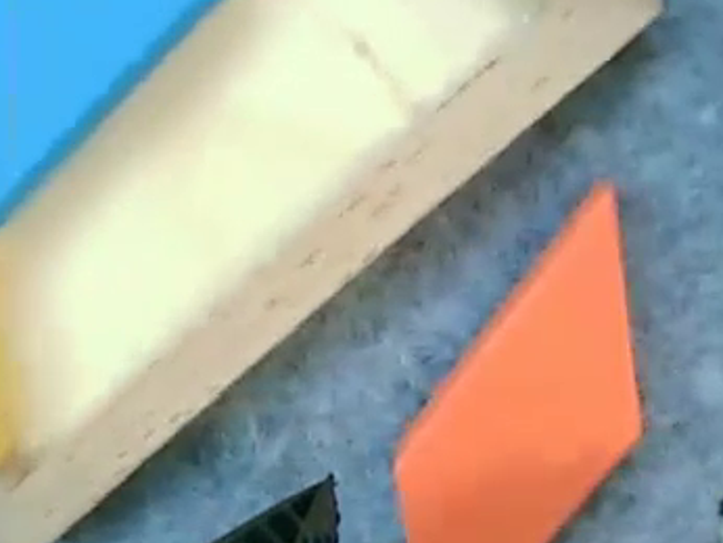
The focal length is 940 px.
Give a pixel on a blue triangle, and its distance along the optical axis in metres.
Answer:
(40, 51), 0.123 metres

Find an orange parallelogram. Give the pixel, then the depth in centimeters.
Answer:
(523, 420), 13.3 centimeters

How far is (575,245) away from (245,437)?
0.059m

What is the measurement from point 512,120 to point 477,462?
0.159 ft

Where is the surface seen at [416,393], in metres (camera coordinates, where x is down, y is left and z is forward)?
(0.019, -0.008, 0.143)

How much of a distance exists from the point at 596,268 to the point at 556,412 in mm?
21

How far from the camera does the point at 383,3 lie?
0.126 meters

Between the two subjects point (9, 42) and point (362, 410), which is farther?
point (362, 410)

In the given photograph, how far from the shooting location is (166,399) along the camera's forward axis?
13.7cm

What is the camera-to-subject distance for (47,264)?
139 millimetres

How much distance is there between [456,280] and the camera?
0.451 feet

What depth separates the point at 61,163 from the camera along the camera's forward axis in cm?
13.2

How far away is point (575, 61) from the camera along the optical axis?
0.120m

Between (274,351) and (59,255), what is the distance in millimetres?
34

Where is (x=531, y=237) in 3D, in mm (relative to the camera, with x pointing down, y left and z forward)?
(-5, -24, 135)

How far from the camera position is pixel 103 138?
0.134 metres

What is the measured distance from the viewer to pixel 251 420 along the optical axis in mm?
146

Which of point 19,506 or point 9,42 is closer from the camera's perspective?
point 9,42

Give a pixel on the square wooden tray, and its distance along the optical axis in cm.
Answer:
(398,211), 12.9 cm
